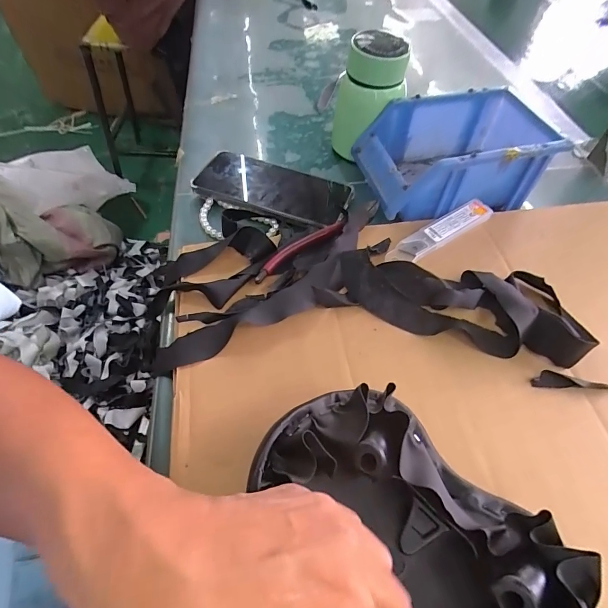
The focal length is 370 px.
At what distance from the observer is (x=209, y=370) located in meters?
0.281

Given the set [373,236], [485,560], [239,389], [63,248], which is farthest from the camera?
[63,248]

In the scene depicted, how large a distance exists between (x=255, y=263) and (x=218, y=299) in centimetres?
4.6

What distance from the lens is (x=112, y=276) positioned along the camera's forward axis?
1237 millimetres

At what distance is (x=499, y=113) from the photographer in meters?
0.437

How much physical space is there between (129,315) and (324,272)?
0.922 metres

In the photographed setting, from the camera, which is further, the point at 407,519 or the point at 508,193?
the point at 508,193

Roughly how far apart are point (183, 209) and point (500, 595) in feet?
1.302

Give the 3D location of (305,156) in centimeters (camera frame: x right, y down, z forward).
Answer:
(0.2, -18.6, 46.9)

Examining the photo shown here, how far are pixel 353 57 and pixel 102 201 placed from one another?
1.312 meters

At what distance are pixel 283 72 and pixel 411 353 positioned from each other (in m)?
0.533

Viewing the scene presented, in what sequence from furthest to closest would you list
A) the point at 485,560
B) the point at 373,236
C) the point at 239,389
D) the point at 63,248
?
1. the point at 63,248
2. the point at 373,236
3. the point at 239,389
4. the point at 485,560

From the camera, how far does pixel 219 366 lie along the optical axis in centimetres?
28.3

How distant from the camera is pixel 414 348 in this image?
29.4cm

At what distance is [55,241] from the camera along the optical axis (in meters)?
1.093

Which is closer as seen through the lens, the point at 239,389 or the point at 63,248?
the point at 239,389

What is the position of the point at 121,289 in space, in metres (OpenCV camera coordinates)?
(-0.571, -0.047, 1.171)

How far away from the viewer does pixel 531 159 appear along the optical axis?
359 mm

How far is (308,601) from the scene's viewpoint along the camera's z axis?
11.3 centimetres

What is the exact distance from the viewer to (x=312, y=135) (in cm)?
50.0

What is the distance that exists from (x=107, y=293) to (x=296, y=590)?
119.8cm

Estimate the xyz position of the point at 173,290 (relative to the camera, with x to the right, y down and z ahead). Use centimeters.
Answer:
(-11.3, -1.2, 32.5)

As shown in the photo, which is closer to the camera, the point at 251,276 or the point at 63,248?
the point at 251,276
